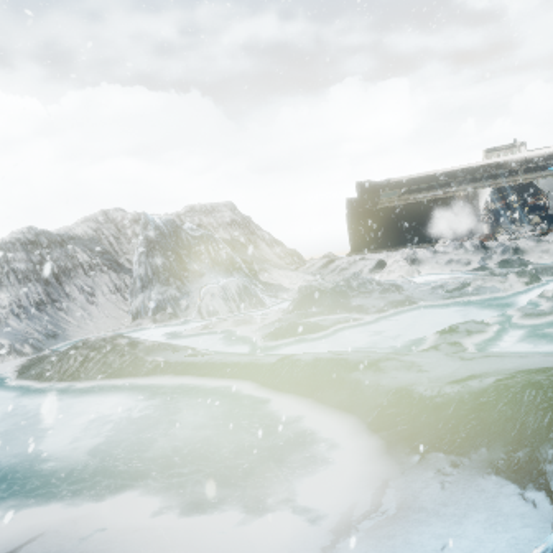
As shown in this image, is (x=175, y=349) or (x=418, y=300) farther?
(x=418, y=300)

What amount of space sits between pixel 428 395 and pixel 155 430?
5.14 metres

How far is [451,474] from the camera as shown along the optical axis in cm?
580

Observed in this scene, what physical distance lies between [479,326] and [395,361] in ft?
12.7

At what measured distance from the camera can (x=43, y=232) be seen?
2612 centimetres

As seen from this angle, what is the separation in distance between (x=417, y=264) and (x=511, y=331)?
566 inches

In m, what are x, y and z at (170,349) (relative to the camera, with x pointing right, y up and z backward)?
(-2.98, -2.08, -14.79)

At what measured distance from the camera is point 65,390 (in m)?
13.4

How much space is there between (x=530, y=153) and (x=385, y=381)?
27.1 metres

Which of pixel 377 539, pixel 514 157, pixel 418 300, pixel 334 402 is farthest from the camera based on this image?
pixel 514 157

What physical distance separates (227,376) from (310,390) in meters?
2.72

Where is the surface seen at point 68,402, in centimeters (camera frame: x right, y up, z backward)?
(-504, -307, -1277)

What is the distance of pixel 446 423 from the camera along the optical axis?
6.82 m

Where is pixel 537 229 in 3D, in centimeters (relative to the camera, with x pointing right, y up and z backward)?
(1445, 255, -2909)

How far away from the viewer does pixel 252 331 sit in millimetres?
17200

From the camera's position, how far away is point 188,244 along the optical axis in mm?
28618

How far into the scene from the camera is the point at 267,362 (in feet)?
38.7

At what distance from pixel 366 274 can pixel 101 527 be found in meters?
22.7

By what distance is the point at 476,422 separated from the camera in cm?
650

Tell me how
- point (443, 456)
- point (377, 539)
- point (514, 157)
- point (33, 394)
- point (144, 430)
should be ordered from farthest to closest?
point (514, 157), point (33, 394), point (144, 430), point (443, 456), point (377, 539)

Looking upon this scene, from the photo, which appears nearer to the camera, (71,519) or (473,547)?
(473,547)

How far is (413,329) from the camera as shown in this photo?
50.1 ft

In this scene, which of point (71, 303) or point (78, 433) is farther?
point (71, 303)
